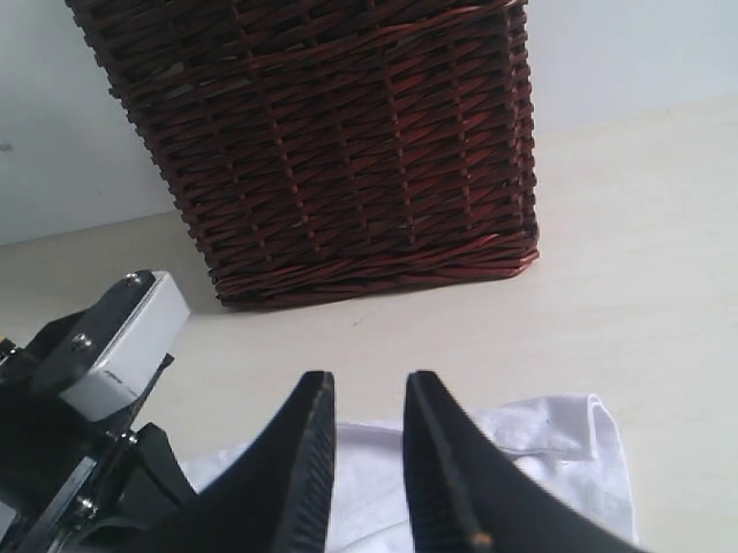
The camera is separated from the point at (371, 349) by 42.5 cm.
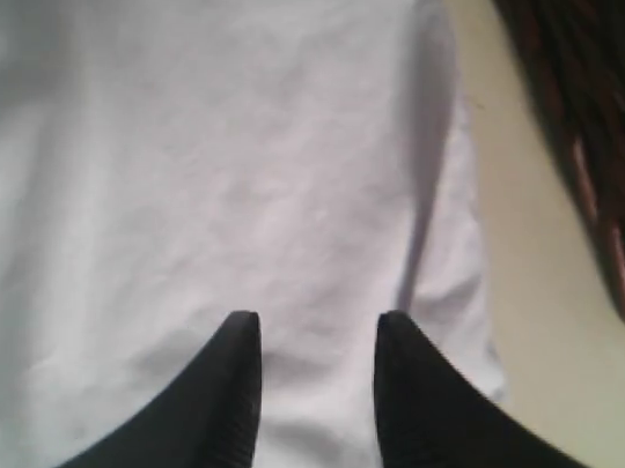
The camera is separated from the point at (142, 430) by 7.6 cm.
